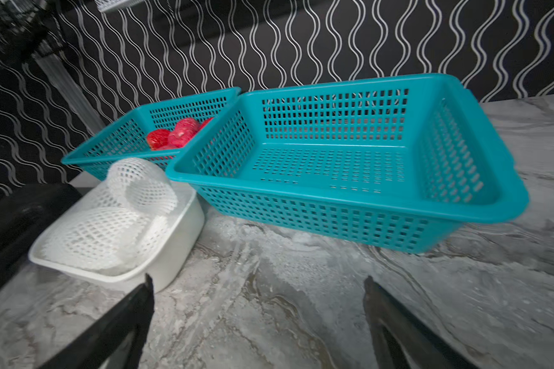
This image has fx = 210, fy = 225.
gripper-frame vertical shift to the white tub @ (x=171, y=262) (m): 0.126 down
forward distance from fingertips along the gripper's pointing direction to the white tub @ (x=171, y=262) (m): 0.132
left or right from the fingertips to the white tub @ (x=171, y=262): left
